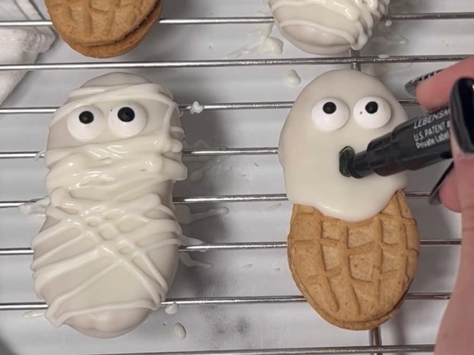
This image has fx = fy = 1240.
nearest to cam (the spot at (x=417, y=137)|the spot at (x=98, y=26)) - The spot at (x=417, y=137)
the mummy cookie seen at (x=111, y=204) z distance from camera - 31.1 cm
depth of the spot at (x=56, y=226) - 31.0 cm
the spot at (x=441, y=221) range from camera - 33.3 cm
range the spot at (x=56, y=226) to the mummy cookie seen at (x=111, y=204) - 1.5 cm
